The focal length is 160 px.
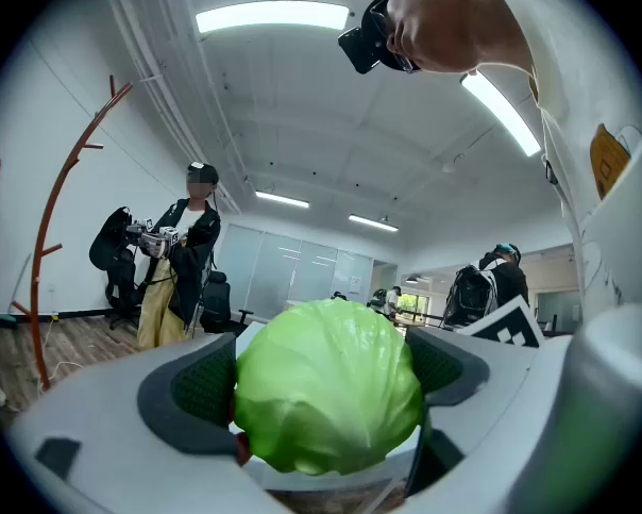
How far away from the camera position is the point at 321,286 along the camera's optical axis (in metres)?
4.12

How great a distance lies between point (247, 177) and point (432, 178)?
4.19 m

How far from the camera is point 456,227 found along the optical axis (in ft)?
9.81

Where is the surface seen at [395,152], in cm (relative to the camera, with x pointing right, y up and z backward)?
(130.8, 182.3, -238.8)

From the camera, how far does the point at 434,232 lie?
3.63m

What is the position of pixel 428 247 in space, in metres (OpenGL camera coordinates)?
(2.787, 0.253, -3.719)

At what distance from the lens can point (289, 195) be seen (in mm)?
4084

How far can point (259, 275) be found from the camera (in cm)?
383.8

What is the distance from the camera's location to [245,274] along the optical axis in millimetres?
3771

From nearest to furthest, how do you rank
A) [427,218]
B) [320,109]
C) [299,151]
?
[320,109] → [299,151] → [427,218]

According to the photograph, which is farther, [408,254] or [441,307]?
[408,254]

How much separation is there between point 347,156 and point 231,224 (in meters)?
3.18

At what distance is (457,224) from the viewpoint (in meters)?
2.97

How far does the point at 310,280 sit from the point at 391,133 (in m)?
3.52

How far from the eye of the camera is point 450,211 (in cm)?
320.2

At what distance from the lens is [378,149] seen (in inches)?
97.11

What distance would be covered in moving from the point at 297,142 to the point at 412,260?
13.553 feet

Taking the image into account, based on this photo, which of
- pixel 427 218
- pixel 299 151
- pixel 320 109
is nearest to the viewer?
pixel 320 109

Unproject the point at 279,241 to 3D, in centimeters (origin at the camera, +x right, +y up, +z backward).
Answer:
(-105.9, 40.5, -397.7)

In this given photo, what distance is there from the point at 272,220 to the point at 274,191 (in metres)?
0.83

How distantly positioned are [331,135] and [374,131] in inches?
31.13

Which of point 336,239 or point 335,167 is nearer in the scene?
point 335,167

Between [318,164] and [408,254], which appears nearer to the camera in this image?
[318,164]
